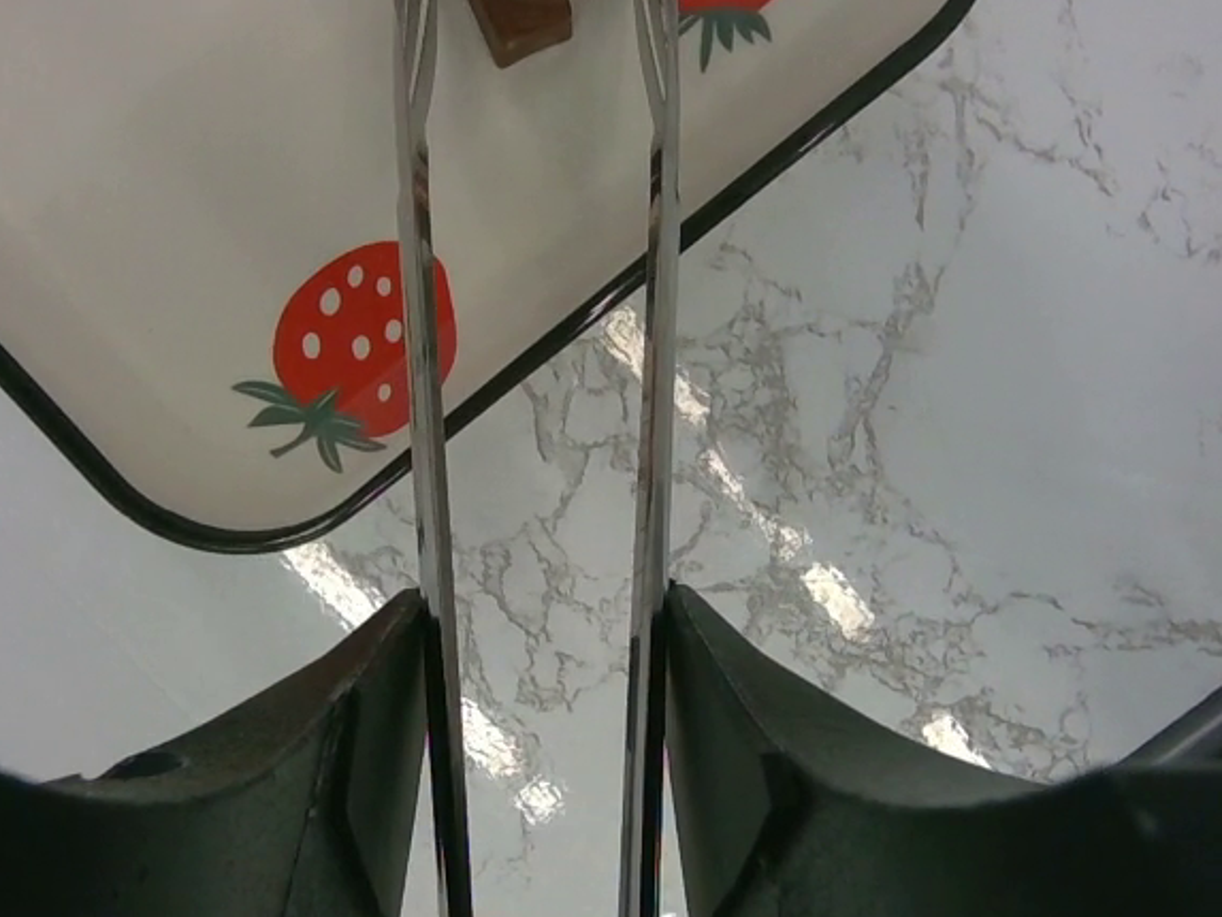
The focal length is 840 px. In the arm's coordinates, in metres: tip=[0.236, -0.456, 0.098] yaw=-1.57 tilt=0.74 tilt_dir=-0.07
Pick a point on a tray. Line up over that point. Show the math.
Tray: pixel (135, 190)
Where the gripper would land: (525, 531)
Gap right in the image ≈ -0.096 m
Gap up in the image ≈ 0.088 m
Image right, in the arm's axes = (cos(yaw), sin(yaw)) = (cos(-1.57), sin(-1.57)) = (0.001, -1.000)
Image up, in the arm's axes = (-sin(yaw), cos(yaw)) = (1.000, 0.001)
Move = gap right · image right + gap up · image up = -0.096 · (0.001, -1.000) + 0.088 · (1.000, 0.001) = (0.088, 0.096) m
Target = tip + move = (0.236, -0.456) + (0.088, 0.096) = (0.324, -0.360) m
Distance to move = √(0.088² + 0.096²) = 0.130 m
Lined up to begin with (within 0.02 m)? 0.130 ≥ 0.02, so no
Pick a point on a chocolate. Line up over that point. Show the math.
Chocolate: pixel (523, 22)
Where the gripper would land: (525, 531)
Gap right in the image ≈ 0.000 m
Gap up in the image ≈ 0.124 m
Image right, in the arm's axes = (cos(yaw), sin(yaw)) = (cos(-1.57), sin(-1.57)) = (0.001, -1.000)
Image up, in the arm's axes = (-sin(yaw), cos(yaw)) = (1.000, 0.001)
Move = gap right · image right + gap up · image up = 0.000 · (0.001, -1.000) + 0.124 · (1.000, 0.001) = (0.124, 0.000) m
Target = tip + move = (0.236, -0.456) + (0.124, 0.000) = (0.360, -0.456) m
Distance to move = √(0.124² + 0.000²) = 0.124 m
Lined up to begin with (within 0.02 m)? 0.124 ≥ 0.02, so no
